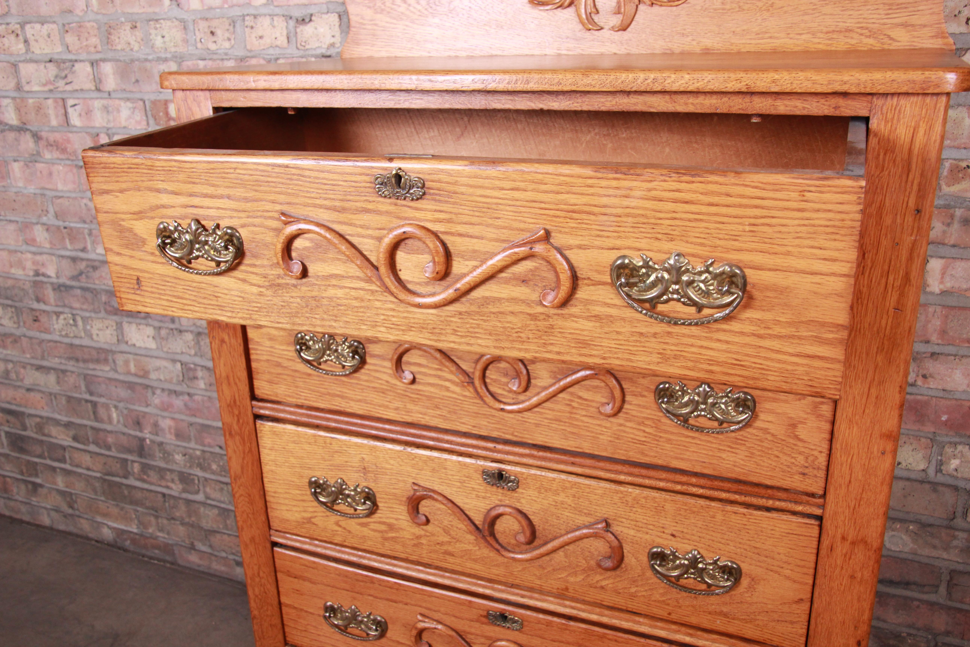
The actual distance between the carved scroll ornament at [434, 267] and the drawer front at [487, 258] is close to 63 mm.
In this image, the depth of the brick at [132, 75] is roughly 2033 mm.
Measured from the camera, the drawer front at [487, 258] is 1050 mm away.
Measured from the camera, the carved scroll ornament at [434, 267] is 1075 mm away.
